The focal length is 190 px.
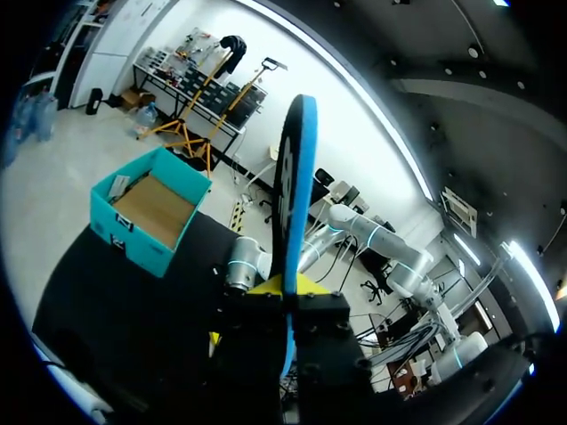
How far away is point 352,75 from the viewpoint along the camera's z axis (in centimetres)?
221.5

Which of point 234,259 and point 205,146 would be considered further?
point 205,146

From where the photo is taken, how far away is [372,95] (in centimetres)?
238.9

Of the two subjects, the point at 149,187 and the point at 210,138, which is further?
the point at 210,138

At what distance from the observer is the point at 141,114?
173.0 centimetres

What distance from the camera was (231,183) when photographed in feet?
9.860

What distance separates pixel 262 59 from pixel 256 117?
107.9 centimetres

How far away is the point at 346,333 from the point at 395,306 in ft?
19.581

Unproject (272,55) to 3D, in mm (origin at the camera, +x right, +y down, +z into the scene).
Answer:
(-195, -2623, 2331)

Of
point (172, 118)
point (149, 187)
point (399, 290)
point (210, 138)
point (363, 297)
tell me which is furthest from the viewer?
point (363, 297)

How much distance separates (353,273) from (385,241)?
377.0cm

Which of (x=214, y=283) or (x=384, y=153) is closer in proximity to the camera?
(x=214, y=283)

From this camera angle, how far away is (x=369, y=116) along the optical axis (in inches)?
118.85

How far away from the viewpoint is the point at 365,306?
10.214ft

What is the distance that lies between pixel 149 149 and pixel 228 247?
2.177 metres

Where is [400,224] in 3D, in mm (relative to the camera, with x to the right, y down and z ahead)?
(3367, 350, 4628)

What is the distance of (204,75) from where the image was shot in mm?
2075

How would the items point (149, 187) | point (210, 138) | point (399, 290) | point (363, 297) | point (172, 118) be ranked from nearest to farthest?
point (399, 290) < point (149, 187) < point (210, 138) < point (172, 118) < point (363, 297)

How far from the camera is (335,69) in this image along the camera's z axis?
2.513 m

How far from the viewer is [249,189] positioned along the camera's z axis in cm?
329.0

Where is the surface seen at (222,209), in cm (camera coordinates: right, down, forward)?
(-79.6, -3.3, 234.7)

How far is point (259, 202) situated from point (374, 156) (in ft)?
8.373

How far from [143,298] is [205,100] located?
2871mm
